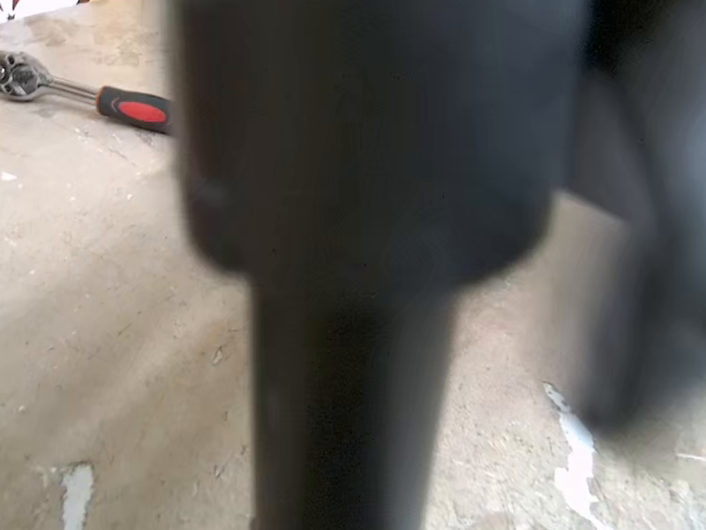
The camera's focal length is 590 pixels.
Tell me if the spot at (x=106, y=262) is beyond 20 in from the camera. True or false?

false

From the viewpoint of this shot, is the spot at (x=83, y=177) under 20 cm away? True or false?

false

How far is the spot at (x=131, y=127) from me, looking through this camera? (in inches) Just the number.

14.3

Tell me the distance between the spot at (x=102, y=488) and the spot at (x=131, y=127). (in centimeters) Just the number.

24.8

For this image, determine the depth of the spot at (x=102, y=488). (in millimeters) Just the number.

170

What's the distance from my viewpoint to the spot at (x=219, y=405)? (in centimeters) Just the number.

19.9

